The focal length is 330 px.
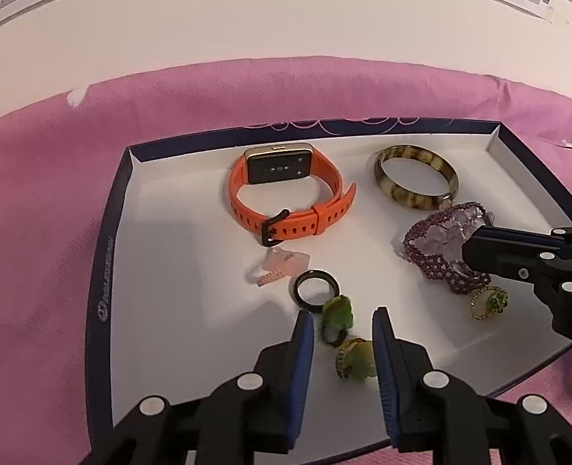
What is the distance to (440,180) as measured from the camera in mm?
218

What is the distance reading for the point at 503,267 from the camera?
5.00 inches

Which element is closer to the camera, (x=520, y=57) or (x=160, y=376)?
(x=160, y=376)

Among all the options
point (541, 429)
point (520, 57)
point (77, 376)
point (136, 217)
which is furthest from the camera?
point (520, 57)

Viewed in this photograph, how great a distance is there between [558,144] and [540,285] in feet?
1.020

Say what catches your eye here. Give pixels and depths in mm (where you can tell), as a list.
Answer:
- white tray [169, 296]: 155 mm
- watch [285, 190]: 205 mm
- green ring [339, 313]
- pink cloth [9, 265]

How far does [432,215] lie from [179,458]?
0.169 meters

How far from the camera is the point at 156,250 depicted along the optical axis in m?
0.172

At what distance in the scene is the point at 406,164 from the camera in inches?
8.99

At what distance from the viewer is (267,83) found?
0.848 ft

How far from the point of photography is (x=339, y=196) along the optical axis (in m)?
0.178

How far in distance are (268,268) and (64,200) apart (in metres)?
0.173

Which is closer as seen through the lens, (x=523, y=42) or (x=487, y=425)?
(x=487, y=425)

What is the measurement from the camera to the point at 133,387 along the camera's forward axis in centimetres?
12.3

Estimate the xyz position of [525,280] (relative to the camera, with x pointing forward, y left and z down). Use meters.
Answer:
(0.117, -0.106, 0.022)

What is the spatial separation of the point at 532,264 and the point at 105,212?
207mm

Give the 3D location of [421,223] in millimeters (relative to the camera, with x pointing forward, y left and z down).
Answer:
(172, -75, -5)

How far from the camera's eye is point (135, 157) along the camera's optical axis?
0.196 meters
